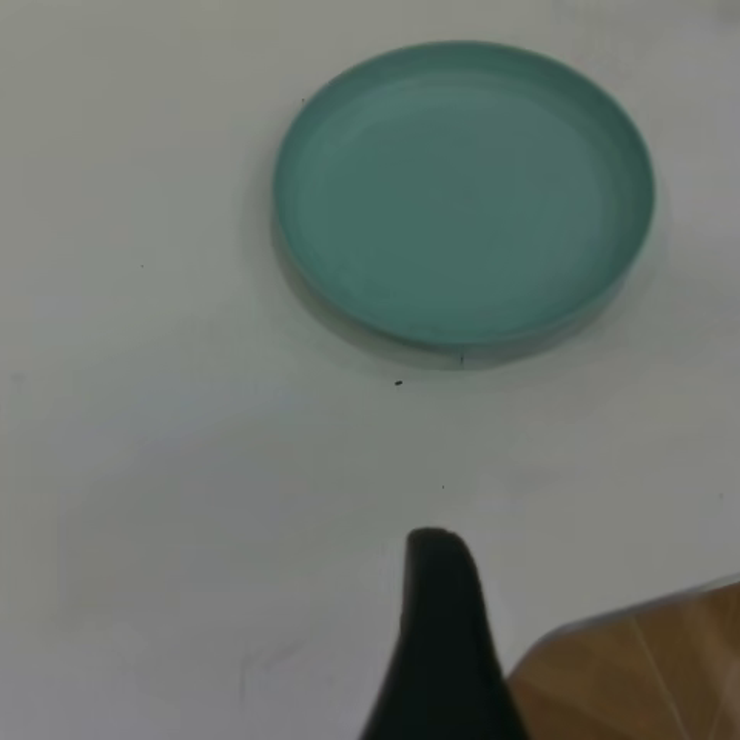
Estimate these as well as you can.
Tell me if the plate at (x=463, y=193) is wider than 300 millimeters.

No.

